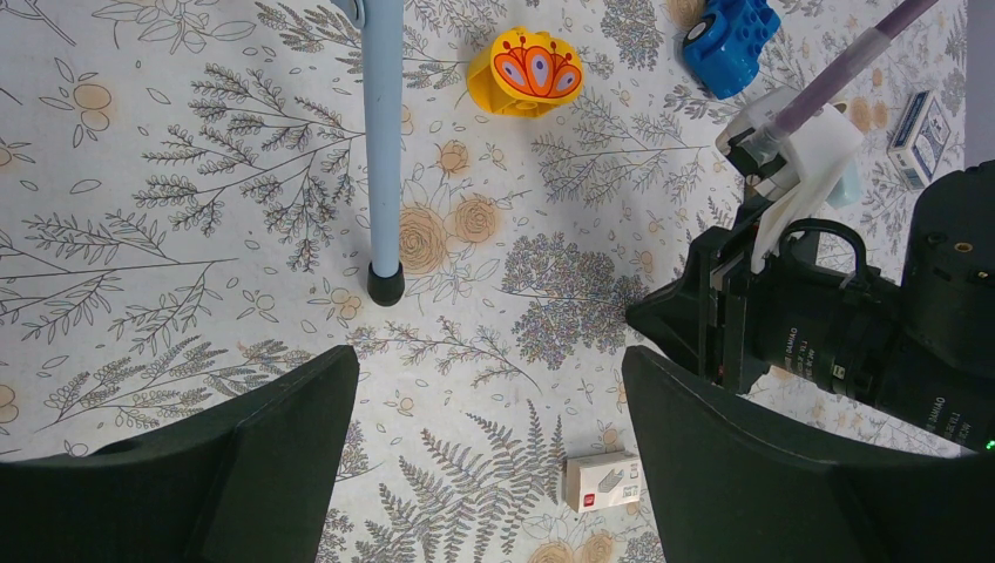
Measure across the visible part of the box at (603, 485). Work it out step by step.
True span ≈ 3.5 cm
Edges: (599, 455), (607, 506)
Span in pixels = √((607 − 599)² + (506 − 455)²) = 52 px
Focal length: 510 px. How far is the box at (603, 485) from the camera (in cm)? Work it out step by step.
Depth = focal length × true span ÷ span in pixels = 510 × 3.5 ÷ 52 = 34.3 cm
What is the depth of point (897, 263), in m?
0.555
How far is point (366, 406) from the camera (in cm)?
27.7
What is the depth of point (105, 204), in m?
0.220
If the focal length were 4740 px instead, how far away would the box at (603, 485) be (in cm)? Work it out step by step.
Depth = focal length × true span ÷ span in pixels = 4740 × 3.5 ÷ 52 = 319.0 cm
